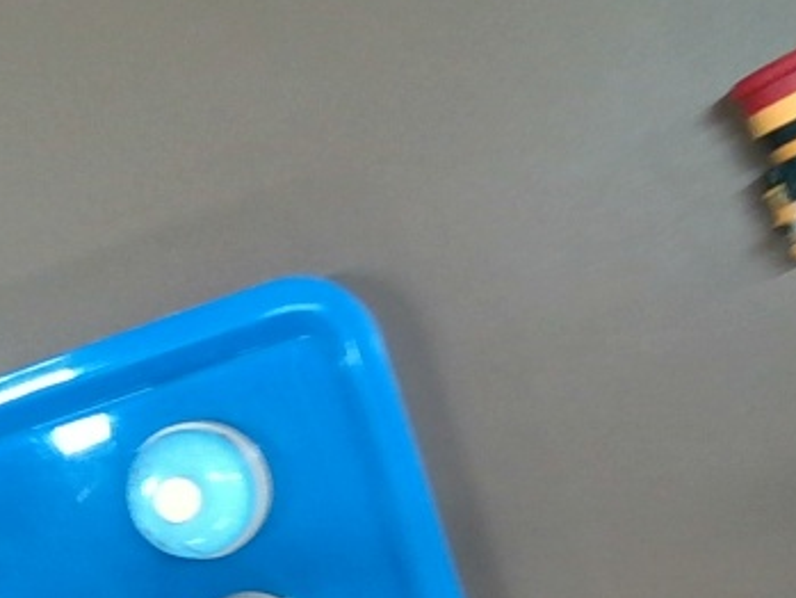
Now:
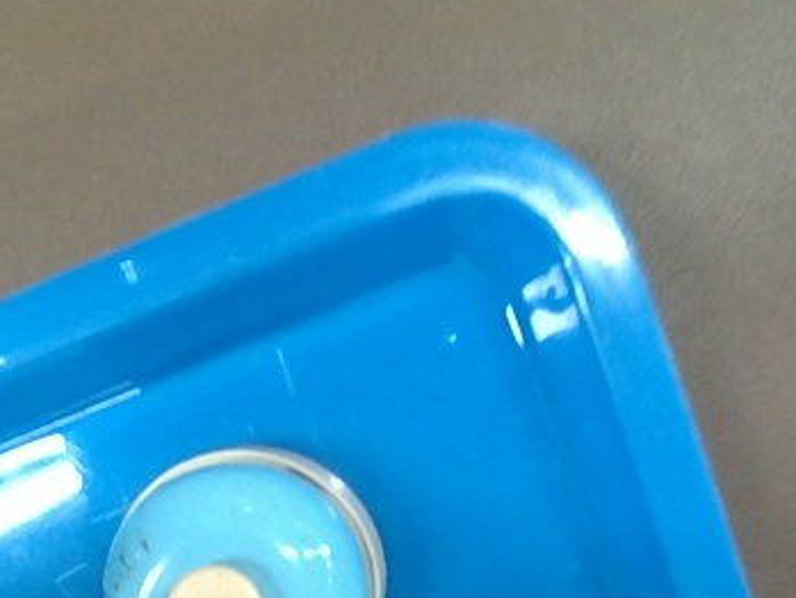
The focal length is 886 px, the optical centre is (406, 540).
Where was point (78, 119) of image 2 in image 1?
[123, 249]
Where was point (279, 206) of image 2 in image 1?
[215, 312]
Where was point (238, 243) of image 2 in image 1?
[195, 327]
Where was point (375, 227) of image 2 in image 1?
[259, 323]
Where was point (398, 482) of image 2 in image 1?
[277, 443]
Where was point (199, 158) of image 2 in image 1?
[183, 272]
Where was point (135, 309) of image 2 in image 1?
[146, 355]
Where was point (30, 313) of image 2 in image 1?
[97, 354]
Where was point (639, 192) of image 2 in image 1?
[403, 303]
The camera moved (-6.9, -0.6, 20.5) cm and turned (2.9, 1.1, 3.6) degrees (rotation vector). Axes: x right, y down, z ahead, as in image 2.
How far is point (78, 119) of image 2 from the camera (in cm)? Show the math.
Match in image 1: (123, 249)
Lens distortion: small
Without the rotation = (123, 249) rotated by (-2.9, -1.1, -3.6) degrees = (92, 315)
Disparity in y = 315 - 119 = 196 px
Pixels from centre = 315 - 540 = -225 px
Depth = (focal length × move down - pixels from centre × move ahead) / disparity = (886 × (-0.6) - (-225) × 20.5) / 196 = (-531.6 - (-4612.5)) / 196 = 4080.9 / 196 = 20.8 cm
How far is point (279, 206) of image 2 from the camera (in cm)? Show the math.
Match in image 1: (215, 312)
Lens distortion: small
Without the rotation = (215, 312) rotated by (-2.9, -1.1, -3.6) degrees = (187, 371)
Disparity in y = 371 - 206 = 165 px
Pixels from centre = 371 - 540 = -169 px
Depth = (focal length × move down - pixels from centre × move ahead) / disparity = (886 × (-0.6) - (-169) × 20.5) / 165 = (-531.6 - (-3464.5)) / 165 = 2932.9 / 165 = 17.8 cm
